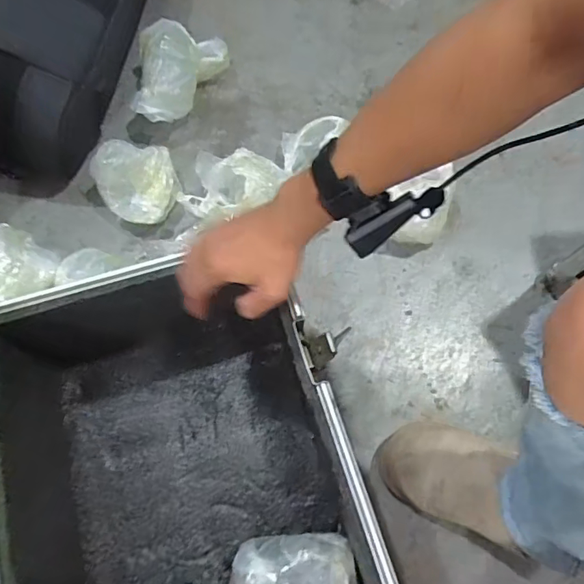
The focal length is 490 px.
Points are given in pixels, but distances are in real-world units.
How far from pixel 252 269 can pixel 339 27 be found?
2.416 feet

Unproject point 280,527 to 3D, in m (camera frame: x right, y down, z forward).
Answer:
(-0.014, 0.290, 0.606)

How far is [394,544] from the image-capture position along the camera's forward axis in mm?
629

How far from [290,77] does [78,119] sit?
0.386 meters

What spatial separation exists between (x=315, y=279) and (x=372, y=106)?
41.7cm

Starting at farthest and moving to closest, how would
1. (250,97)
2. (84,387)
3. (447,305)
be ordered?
1. (250,97)
2. (447,305)
3. (84,387)

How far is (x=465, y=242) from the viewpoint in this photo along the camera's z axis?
0.789m

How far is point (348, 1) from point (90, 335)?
0.842 metres

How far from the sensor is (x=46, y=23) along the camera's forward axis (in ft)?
2.295

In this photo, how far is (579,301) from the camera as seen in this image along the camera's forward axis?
26.7 cm

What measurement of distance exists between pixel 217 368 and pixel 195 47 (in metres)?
0.552

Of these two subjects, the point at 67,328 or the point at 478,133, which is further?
the point at 67,328

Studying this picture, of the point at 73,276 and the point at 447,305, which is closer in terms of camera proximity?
the point at 73,276

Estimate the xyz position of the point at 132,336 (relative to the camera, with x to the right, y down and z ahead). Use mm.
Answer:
(-215, 60, 661)

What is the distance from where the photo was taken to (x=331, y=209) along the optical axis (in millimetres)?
411

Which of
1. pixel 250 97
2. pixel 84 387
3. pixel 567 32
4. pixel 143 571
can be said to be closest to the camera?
pixel 567 32

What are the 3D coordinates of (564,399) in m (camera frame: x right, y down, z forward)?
(0.157, 0.062, 0.284)

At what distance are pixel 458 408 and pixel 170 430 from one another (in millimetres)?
401

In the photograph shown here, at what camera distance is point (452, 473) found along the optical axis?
23.67 inches

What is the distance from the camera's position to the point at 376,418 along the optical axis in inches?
27.22

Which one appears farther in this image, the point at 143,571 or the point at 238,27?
the point at 238,27

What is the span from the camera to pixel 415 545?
629 millimetres

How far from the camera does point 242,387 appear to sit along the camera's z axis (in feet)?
2.192
